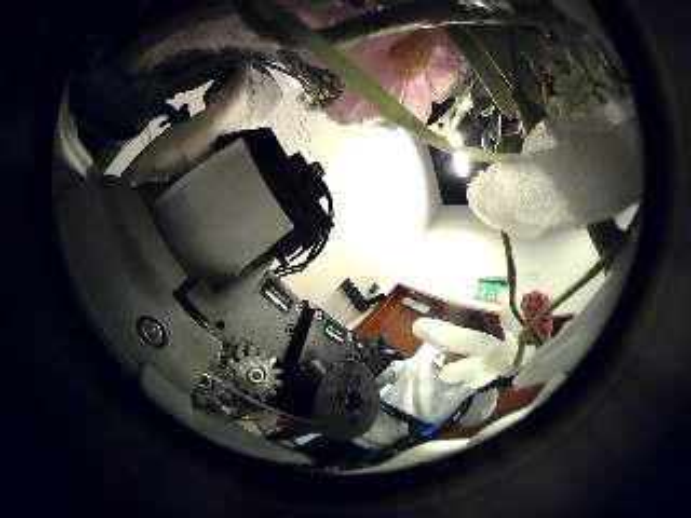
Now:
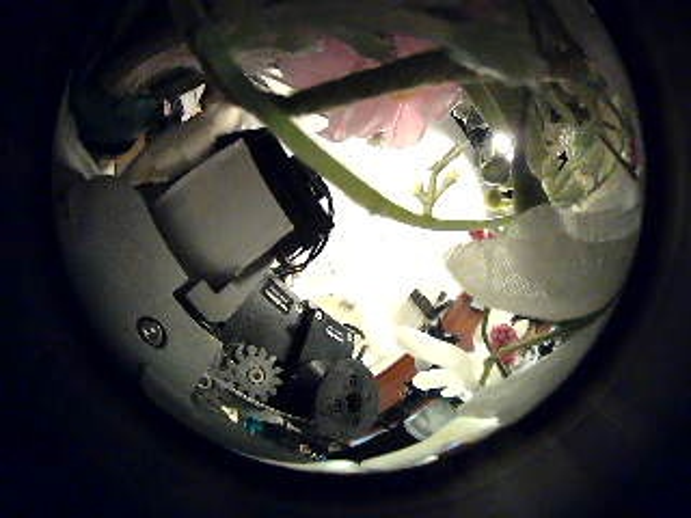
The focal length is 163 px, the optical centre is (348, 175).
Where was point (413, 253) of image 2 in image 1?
[349, 240]
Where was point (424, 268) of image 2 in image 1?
[359, 257]
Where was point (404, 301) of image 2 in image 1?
[335, 289]
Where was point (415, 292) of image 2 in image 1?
[347, 281]
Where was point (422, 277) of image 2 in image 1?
[355, 266]
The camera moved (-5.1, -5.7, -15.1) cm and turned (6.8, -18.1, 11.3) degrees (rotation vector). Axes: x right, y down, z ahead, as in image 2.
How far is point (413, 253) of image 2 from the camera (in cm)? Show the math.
In image 1: (349, 240)
Lens distortion: too large to triangulate
Depth by eye: about 135.3 cm
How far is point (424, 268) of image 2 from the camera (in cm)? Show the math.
In image 1: (359, 257)
Lens distortion: too large to triangulate
Depth by eye: about 132.2 cm
